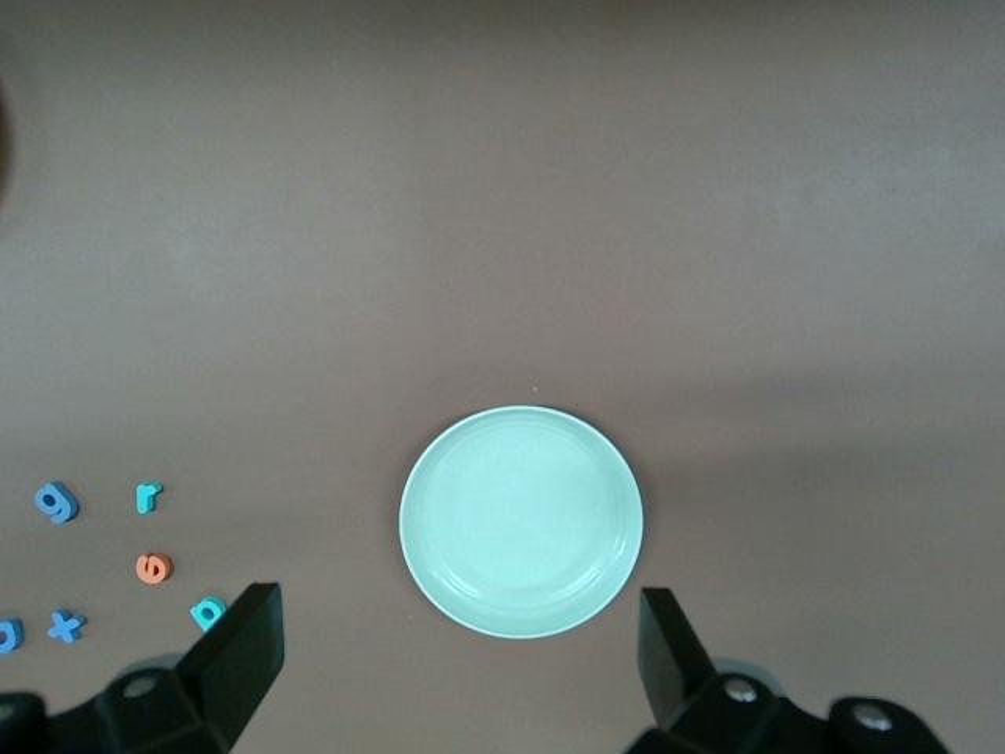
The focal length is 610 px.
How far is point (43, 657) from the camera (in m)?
0.541
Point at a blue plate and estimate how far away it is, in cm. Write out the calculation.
Location: (522, 519)
Edges: (399, 521), (641, 521)
Size in pixels = 641 - 399 = 242 px
Actual size ≈ 19.7 cm
Distance = focal length * actual size / size in pixels = 610 * 19.7 / 242 = 49.7 cm
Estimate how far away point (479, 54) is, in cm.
46.5
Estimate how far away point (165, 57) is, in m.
0.468
